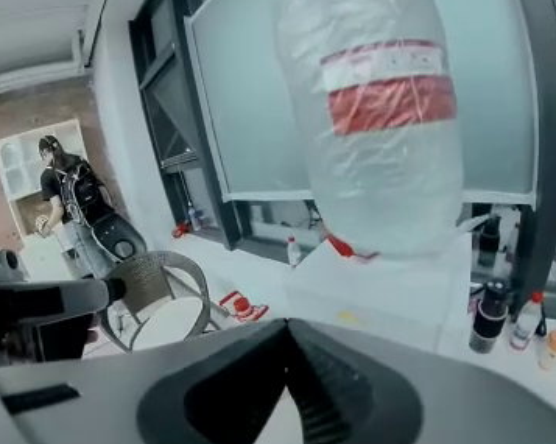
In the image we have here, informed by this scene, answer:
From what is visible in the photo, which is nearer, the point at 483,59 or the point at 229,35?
the point at 483,59

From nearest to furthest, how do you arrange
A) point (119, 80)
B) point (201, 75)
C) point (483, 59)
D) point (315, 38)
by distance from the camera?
point (315, 38) → point (483, 59) → point (201, 75) → point (119, 80)

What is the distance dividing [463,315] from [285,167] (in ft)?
3.492

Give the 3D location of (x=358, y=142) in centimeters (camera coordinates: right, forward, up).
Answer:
(9.7, 26.2, 9.5)

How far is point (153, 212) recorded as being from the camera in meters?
2.277

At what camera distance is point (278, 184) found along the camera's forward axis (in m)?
1.303

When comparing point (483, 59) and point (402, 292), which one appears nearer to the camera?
point (402, 292)

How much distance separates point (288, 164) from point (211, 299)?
0.868m

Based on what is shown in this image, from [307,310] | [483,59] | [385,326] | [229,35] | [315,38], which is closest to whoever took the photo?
[315,38]

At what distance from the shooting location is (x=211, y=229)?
2.131 meters

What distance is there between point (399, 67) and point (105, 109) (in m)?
3.148

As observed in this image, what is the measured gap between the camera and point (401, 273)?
33.4 centimetres

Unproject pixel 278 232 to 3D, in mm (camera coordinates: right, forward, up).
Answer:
(0, 1659, -78)

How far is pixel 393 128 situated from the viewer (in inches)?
9.41

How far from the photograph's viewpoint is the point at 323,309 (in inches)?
15.03

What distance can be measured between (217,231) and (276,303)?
3.650ft

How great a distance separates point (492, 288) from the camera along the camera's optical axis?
507mm

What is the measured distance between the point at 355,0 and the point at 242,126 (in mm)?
1206

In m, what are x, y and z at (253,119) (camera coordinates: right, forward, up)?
(-0.141, 1.226, 0.568)

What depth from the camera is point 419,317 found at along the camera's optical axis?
0.891ft

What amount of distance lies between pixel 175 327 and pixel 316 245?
0.931m

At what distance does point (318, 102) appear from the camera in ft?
0.914
